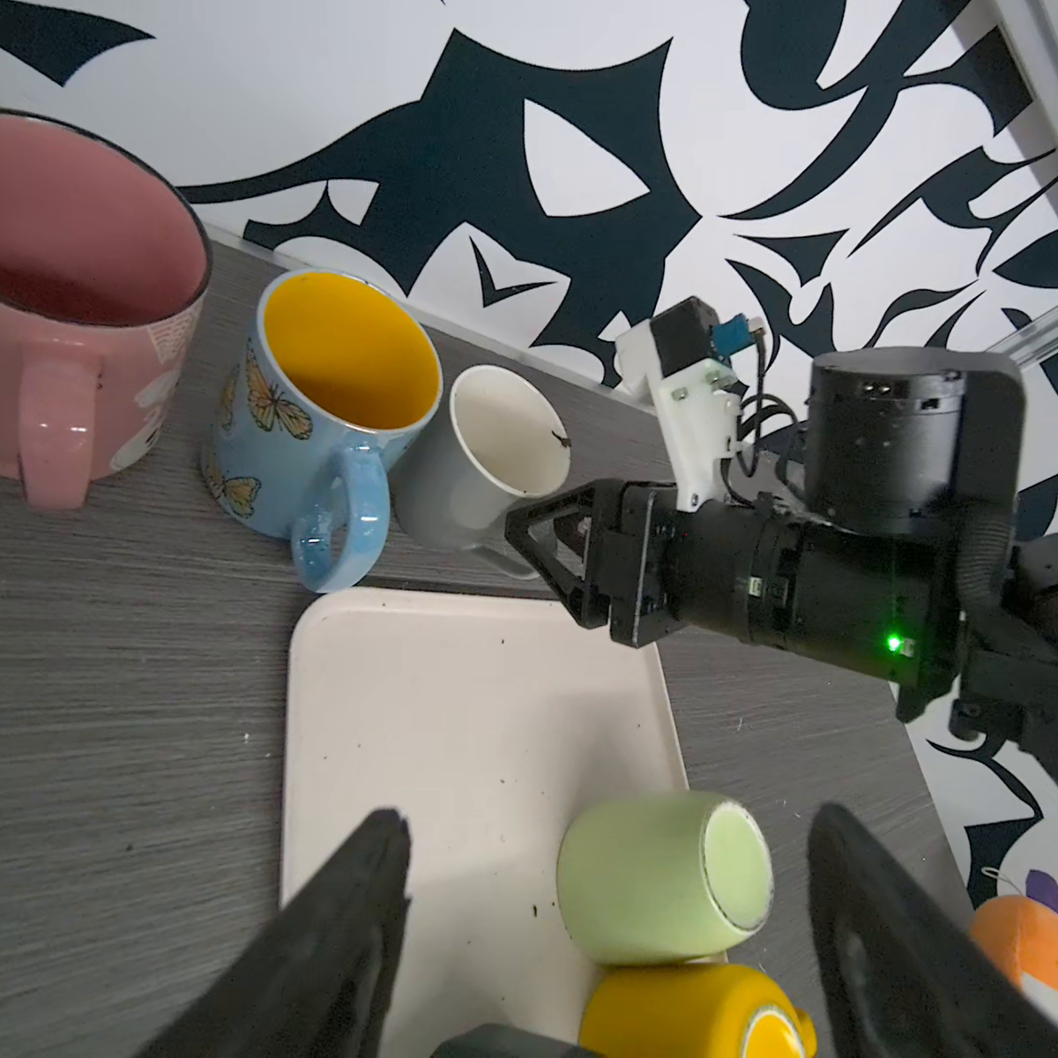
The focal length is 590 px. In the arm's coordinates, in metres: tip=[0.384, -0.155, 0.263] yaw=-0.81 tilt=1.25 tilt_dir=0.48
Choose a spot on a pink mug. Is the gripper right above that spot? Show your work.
Pink mug: at (48, 248)
Spot straight below the gripper: (216, 953)
Gap right in the picture ≈ -0.159 m
Gap up in the picture ≈ 0.209 m
Picture right, in the arm's axes = (cos(yaw), sin(yaw)) = (cos(-0.81), sin(-0.81)) = (0.689, -0.724)
Picture up, in the arm's axes = (-sin(yaw), cos(yaw)) = (0.724, 0.689)
Move = gap right · picture right + gap up · picture up = -0.159 · (0.689, -0.724) + 0.209 · (0.724, 0.689) = (0.042, 0.259) m
New position = tip + move = (0.384, -0.155) + (0.042, 0.259) = (0.426, 0.104) m
Length of the move = √(0.042² + 0.259²) = 0.262 m
Lined up (within 0.02 m)? 0.262 ≥ 0.02, so no
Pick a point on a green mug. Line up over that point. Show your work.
Green mug: at (666, 875)
Spot straight below the gripper: (216, 953)
Gap right in the picture ≈ 0.178 m
Gap up in the picture ≈ 0.032 m
Picture right, in the arm's axes = (cos(yaw), sin(yaw)) = (cos(-0.81), sin(-0.81)) = (0.689, -0.724)
Picture up, in the arm's axes = (-sin(yaw), cos(yaw)) = (0.724, 0.689)
Move = gap right · picture right + gap up · picture up = 0.178 · (0.689, -0.724) + 0.032 · (0.724, 0.689) = (0.146, -0.107) m
New position = tip + move = (0.384, -0.155) + (0.146, -0.107) = (0.530, -0.262) m
Length of the move = √(0.146² + (-0.107)²) = 0.181 m
Lined up to begin with (within 0.02 m)? 0.181 ≥ 0.02, so no
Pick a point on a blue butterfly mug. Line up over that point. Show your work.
Blue butterfly mug: at (284, 457)
Spot straight below the gripper: (216, 953)
Gap right in the picture ≈ -0.051 m (as if seen from straight overhead; perspective puts the point's pixel right of the landing spot)
Gap up in the picture ≈ 0.164 m
Picture right, in the arm's axes = (cos(yaw), sin(yaw)) = (cos(-0.81), sin(-0.81)) = (0.689, -0.724)
Picture up, in the arm's axes = (-sin(yaw), cos(yaw)) = (0.724, 0.689)
Move = gap right · picture right + gap up · picture up = -0.051 · (0.689, -0.724) + 0.164 · (0.724, 0.689) = (0.084, 0.150) m
New position = tip + move = (0.384, -0.155) + (0.084, 0.150) = (0.468, -0.005) m
Length of the move = √(0.084² + 0.150²) = 0.172 m
Lined up to begin with (within 0.02 m)? 0.172 ≥ 0.02, so no
